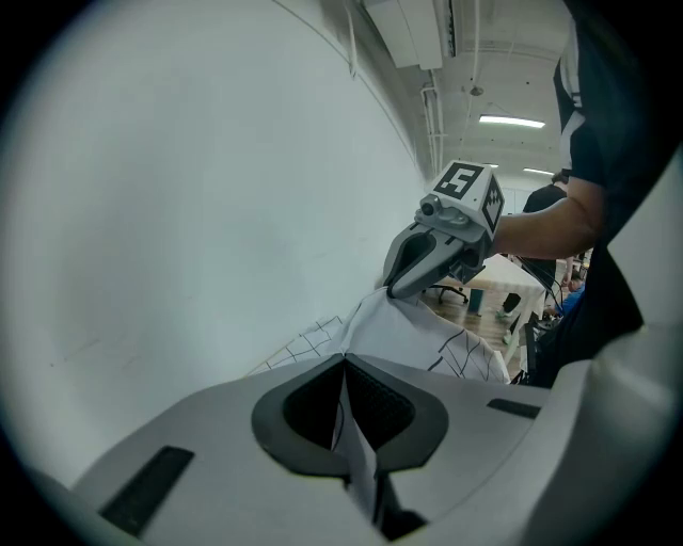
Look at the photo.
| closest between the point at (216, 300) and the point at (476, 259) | point at (476, 259) |
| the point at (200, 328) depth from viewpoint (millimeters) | 269 |
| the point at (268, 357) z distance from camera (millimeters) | 403 |
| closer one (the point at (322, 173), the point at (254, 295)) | point at (254, 295) |
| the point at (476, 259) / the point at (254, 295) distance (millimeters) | 451 |
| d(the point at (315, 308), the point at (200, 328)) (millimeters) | 375 |
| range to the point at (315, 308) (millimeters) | 583 |
